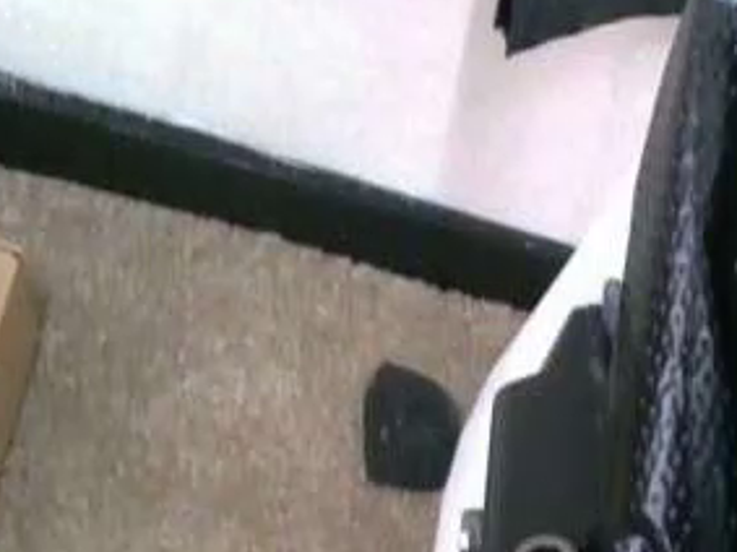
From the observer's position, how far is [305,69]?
0.458m

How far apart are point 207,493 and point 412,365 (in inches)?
5.20

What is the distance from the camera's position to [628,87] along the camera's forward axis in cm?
43.6

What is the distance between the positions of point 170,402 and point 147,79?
128mm

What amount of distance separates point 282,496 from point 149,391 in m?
0.082

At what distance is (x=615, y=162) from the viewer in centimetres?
47.2

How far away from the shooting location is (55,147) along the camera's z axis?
50.6 centimetres

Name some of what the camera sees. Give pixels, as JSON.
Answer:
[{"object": "white trash bin", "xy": [542, 339]}]

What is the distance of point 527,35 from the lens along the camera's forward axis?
338 millimetres

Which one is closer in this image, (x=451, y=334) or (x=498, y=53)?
(x=498, y=53)

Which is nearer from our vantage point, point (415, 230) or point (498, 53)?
point (498, 53)

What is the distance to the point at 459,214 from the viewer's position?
513 millimetres

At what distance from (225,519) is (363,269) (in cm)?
14.7

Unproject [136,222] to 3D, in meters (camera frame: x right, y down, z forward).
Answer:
(-0.129, -0.022, 0.524)

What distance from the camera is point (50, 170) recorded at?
51.8 centimetres

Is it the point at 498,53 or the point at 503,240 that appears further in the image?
the point at 503,240

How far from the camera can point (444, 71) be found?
0.449 metres

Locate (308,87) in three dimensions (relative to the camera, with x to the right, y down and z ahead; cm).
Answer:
(-2.8, -7.4, 46.4)
